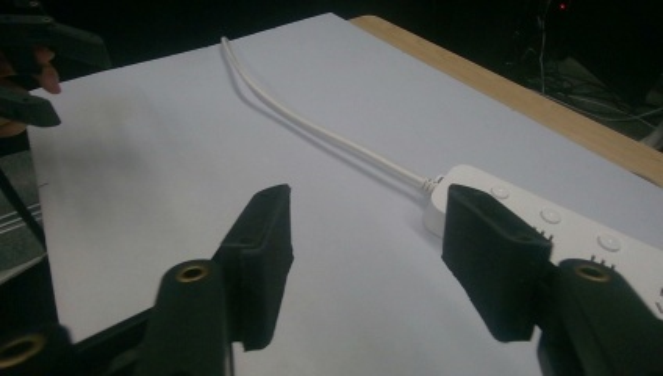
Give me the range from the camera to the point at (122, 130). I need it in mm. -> About 383 millimeters
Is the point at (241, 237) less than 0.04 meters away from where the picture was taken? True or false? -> False
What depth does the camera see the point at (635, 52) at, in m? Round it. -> About 1.43 meters
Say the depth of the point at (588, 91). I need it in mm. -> About 1748 millimeters
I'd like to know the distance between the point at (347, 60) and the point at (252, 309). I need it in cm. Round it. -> About 49 centimeters
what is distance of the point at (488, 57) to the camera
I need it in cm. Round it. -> About 148 centimeters
